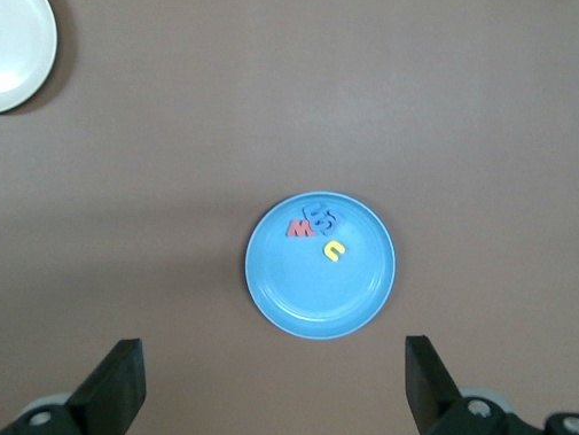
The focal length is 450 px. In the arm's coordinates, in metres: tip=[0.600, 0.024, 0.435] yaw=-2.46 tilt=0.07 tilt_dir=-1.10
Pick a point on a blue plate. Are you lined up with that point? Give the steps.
Blue plate: at (319, 251)
Spot straight below the gripper: (289, 211)
Error right in the picture: about 0.039 m
Error up in the picture: about -0.056 m
Picture right, in the arm's axes = (cos(yaw), sin(yaw)) = (cos(-2.46), sin(-2.46)) = (-0.777, -0.630)
Picture up, in the arm's axes = (-sin(yaw), cos(yaw)) = (0.630, -0.777)
Move = error right * picture right + error up * picture up = 0.039 * (-0.777, -0.630) + (-0.056) * (0.630, -0.777) = (-0.066, 0.019) m
Target = tip + move = (0.600, 0.024) + (-0.066, 0.019) = (0.534, 0.043) m
Length of the move = sqrt((-0.066)^2 + 0.019^2) = 0.069 m
Lined up (within 0.02 m)? 0.069 >= 0.02, so no
